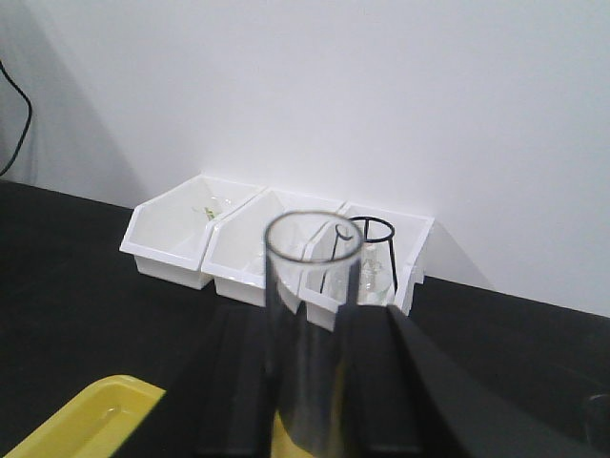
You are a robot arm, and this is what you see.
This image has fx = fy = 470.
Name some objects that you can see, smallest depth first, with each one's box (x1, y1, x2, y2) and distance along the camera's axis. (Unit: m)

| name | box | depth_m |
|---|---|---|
| yellow tray | [6, 375, 165, 458] | 0.537 |
| black wire rack | [319, 216, 397, 293] | 0.761 |
| white plastic bin | [202, 189, 343, 306] | 0.803 |
| white plastic bin | [299, 203, 434, 323] | 0.809 |
| white plastic bin | [120, 175, 264, 289] | 0.885 |

